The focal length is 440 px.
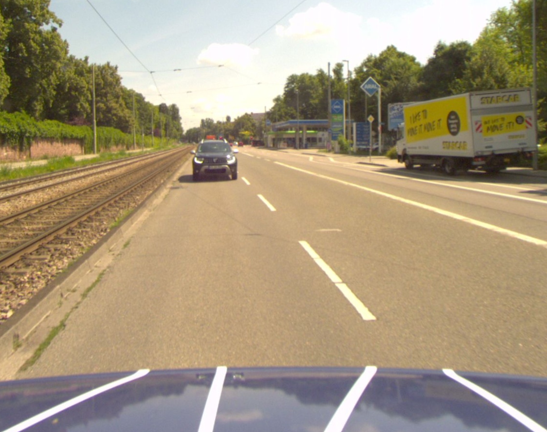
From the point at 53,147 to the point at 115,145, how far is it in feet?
90.6

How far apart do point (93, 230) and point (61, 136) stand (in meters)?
33.9

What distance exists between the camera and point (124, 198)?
12595mm

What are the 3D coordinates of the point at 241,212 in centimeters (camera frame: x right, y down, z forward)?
(-84, -11, 1070)

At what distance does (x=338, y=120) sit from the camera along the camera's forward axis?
57997mm

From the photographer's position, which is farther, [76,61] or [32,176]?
[76,61]

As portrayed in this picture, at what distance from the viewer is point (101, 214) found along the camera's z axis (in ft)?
33.0

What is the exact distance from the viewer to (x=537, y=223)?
922 cm

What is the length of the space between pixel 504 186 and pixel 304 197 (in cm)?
853

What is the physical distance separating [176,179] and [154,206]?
25.2 feet

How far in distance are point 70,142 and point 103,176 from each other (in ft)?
76.3

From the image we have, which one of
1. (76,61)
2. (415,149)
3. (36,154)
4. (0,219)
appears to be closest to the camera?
(0,219)

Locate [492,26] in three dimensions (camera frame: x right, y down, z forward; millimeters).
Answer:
(24610, -21749, 50898)

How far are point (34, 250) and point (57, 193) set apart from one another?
8.61 meters

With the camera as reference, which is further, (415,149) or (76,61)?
(76,61)

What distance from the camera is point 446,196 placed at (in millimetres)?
13330

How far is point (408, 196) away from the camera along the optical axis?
1311 cm

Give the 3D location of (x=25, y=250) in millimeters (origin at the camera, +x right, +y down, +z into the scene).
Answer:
(-4075, 565, 6927)

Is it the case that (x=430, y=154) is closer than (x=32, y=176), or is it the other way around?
(x=32, y=176)

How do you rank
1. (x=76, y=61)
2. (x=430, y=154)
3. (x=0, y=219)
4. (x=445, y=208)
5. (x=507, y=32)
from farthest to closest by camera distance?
(x=507, y=32) > (x=76, y=61) > (x=430, y=154) > (x=445, y=208) > (x=0, y=219)

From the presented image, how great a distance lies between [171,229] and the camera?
28.1ft

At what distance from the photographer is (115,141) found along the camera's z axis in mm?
61289

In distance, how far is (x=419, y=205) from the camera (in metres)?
11.4
